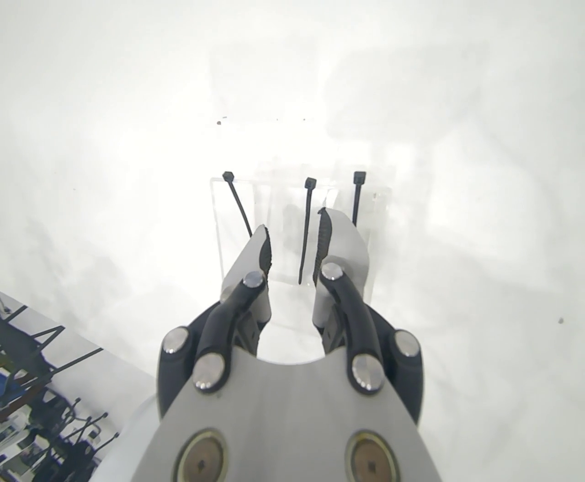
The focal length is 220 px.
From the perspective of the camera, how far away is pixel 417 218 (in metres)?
0.124

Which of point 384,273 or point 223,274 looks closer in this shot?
point 384,273

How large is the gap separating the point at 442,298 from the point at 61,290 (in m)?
0.484

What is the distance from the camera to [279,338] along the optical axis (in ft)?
0.633

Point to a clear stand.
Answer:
(217, 219)

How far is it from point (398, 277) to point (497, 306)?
5.8cm

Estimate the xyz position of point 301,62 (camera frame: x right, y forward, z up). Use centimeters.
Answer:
(0.3, 11.2, 9.3)

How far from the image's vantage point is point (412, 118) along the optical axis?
4.24 inches

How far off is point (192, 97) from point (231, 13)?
52 mm

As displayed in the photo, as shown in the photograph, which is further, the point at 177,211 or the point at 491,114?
the point at 177,211

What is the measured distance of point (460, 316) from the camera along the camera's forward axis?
0.136m

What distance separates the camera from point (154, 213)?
189mm

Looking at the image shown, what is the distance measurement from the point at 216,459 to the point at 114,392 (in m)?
3.882

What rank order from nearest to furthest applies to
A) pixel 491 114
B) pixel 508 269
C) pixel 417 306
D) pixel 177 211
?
1. pixel 491 114
2. pixel 508 269
3. pixel 417 306
4. pixel 177 211

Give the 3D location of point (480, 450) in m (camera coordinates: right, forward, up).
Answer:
(0.146, 0.163, -0.176)

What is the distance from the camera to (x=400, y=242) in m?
0.132

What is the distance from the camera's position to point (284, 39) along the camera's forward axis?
4.34 inches

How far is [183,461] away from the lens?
0.144ft
